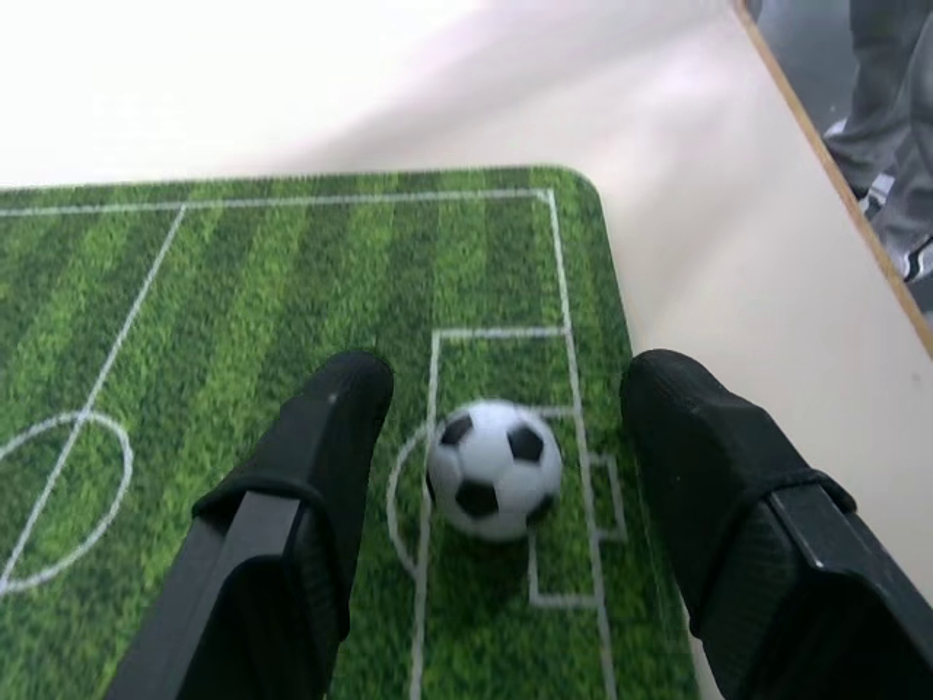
<question>What's the actual width across the soccer ball at [493, 455]? I need it in meters. Roughly is fine.</question>
<answer>0.02 meters</answer>
<question>Depth reading at the soccer ball at [493, 455]? I need it in meters. Roughly is fine.</question>
<answer>0.09 meters</answer>
